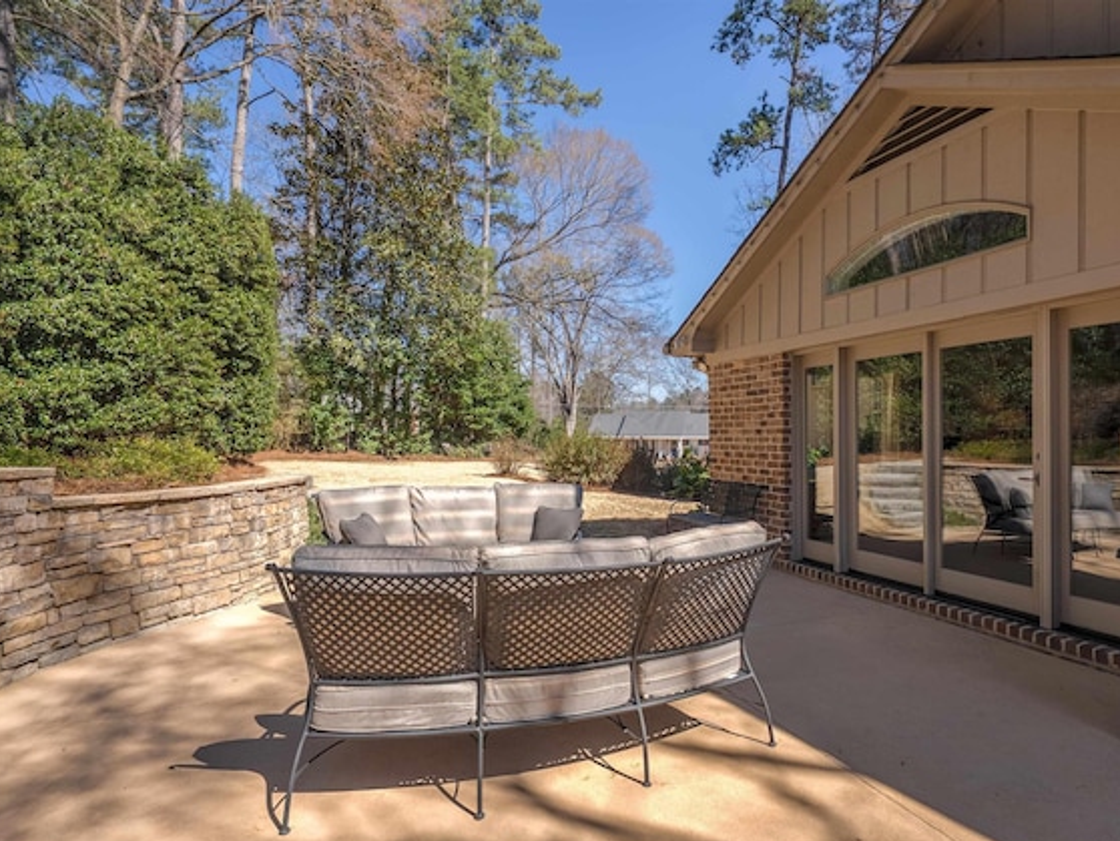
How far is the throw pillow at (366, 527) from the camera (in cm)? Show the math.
Opposite edges: (339, 530), (383, 530)
Physical span ≈ 31.4 cm
Span in pixels = 383 − 339 = 44 px
Focal length ≈ 670 px
Distance from the camera = focal length × physical span / span in pixels = 670 × 31.4 / 44 = 478.1 cm
